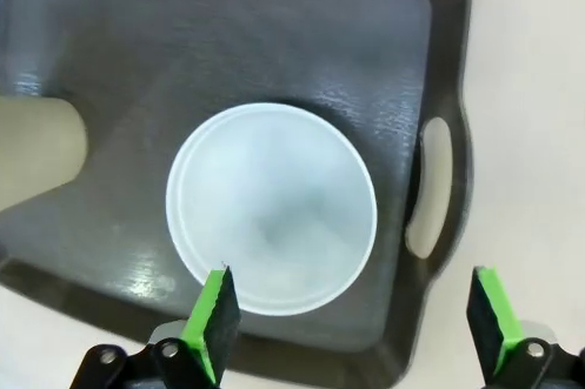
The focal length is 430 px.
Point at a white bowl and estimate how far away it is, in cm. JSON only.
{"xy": [270, 189], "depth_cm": 25.6}
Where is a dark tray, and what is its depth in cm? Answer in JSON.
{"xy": [158, 31], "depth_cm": 26.5}
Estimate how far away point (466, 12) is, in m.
0.223
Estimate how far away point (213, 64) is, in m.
0.264
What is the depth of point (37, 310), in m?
0.315
